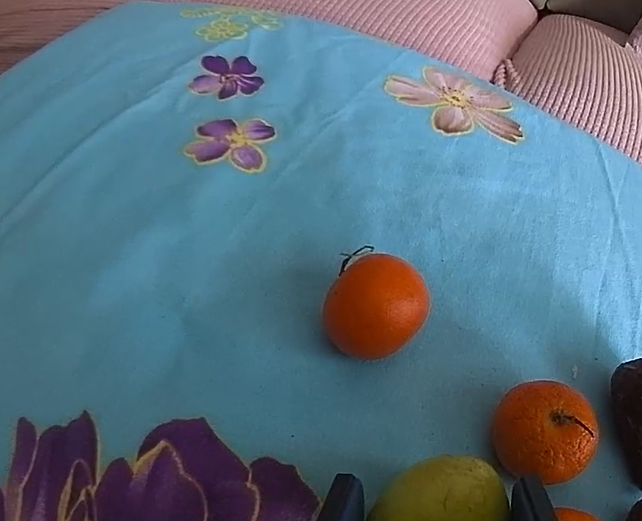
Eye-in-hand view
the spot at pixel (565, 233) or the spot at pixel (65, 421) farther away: The spot at pixel (565, 233).
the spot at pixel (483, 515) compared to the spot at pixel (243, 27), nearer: The spot at pixel (483, 515).
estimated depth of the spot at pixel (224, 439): 5.1 inches.
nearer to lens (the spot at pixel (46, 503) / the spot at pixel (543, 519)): The spot at pixel (543, 519).
